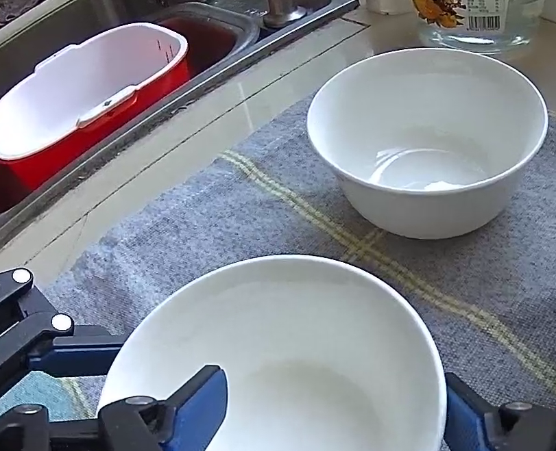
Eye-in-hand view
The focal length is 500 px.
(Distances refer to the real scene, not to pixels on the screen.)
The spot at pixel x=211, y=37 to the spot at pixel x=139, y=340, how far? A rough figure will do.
Roughly 39 centimetres in a straight line.

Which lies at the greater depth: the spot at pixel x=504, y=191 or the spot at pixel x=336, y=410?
I'd go with the spot at pixel x=504, y=191.

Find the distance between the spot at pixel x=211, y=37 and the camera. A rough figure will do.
It's roughly 47 centimetres from the lens.

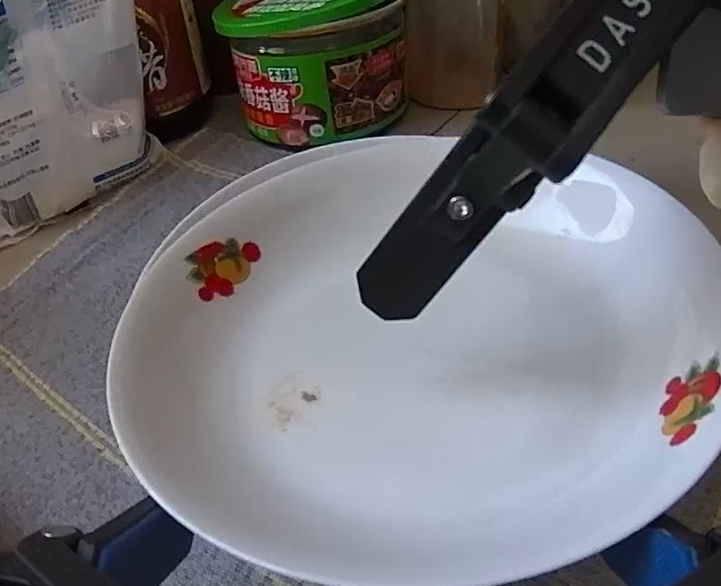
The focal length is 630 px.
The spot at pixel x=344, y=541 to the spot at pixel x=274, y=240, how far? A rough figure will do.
Roughly 11 centimetres in a straight line.

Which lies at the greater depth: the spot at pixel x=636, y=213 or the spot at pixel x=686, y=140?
I'd go with the spot at pixel x=686, y=140.

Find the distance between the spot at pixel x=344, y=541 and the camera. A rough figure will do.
It's roughly 13 centimetres from the lens.

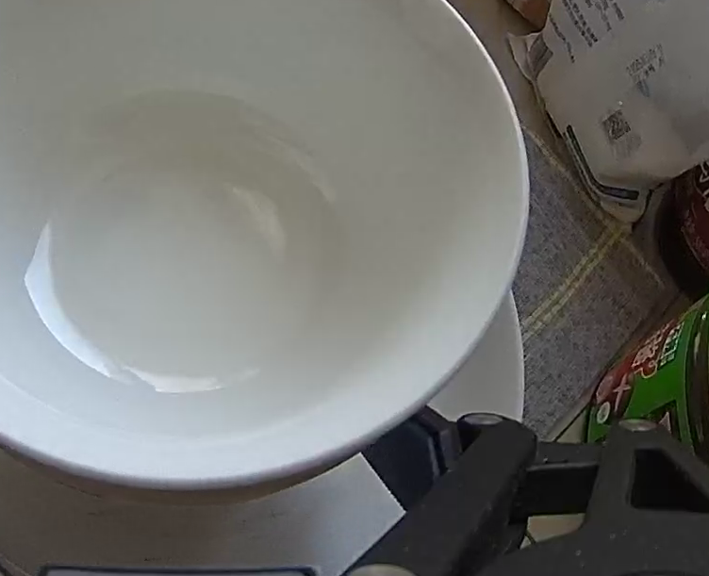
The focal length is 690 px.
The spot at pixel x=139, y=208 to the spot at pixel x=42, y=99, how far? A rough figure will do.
Roughly 3 centimetres in a straight line.

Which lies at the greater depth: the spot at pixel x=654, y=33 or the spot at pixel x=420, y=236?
I'd go with the spot at pixel x=654, y=33.

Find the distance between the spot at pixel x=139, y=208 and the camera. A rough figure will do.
It's roughly 13 centimetres from the lens.

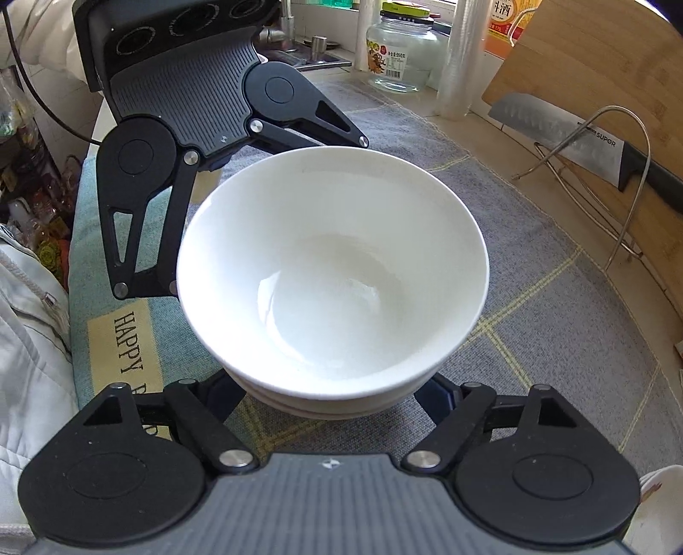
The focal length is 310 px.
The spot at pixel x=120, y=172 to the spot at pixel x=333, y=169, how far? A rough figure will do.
Roughly 10 centimetres in a straight line.

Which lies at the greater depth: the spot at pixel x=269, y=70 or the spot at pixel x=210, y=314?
I'd go with the spot at pixel x=269, y=70.

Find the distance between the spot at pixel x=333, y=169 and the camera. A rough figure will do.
It's roughly 13 centimetres from the lens.

